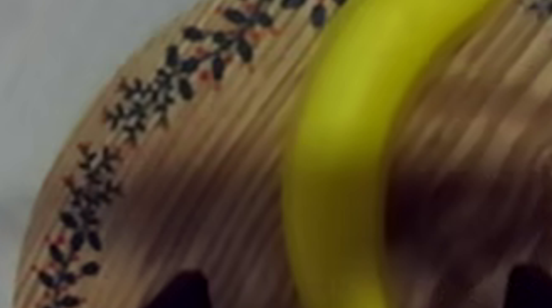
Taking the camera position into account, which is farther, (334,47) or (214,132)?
(214,132)

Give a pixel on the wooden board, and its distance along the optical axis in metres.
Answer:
(525, 135), 0.210 metres

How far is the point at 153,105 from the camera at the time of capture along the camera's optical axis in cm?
23.6

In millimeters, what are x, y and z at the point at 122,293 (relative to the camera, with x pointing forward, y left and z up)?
(237, 59, -52)

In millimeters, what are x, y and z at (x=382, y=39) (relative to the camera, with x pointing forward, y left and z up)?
(194, -32, 35)

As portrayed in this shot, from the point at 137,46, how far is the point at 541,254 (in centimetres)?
17.0

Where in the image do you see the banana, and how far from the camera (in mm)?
(364, 101), 195 mm

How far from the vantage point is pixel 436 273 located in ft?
0.704

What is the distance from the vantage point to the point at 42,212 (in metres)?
0.244

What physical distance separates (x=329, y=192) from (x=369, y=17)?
0.055 m

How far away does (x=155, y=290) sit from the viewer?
236 mm

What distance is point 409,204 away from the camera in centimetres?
21.7

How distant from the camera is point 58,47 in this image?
261mm

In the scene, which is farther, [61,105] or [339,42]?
[61,105]

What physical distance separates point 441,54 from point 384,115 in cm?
2.9

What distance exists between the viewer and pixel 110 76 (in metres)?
0.253

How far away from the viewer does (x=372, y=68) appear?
0.195m

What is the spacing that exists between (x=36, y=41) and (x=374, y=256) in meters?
0.169
